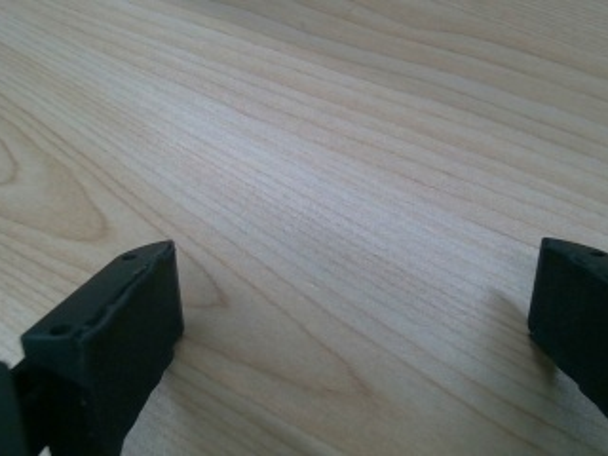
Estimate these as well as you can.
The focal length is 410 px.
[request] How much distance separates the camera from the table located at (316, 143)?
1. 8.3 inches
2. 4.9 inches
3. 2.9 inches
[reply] 2
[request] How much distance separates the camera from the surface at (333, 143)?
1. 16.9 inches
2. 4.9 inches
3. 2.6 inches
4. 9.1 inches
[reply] 2
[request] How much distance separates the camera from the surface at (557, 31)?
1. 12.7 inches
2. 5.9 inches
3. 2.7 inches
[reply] 2
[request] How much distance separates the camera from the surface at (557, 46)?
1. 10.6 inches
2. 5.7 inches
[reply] 2
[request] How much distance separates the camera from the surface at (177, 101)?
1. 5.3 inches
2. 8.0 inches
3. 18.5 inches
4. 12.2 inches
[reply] 1
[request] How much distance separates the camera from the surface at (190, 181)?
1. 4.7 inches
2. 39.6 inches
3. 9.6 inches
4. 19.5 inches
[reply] 1
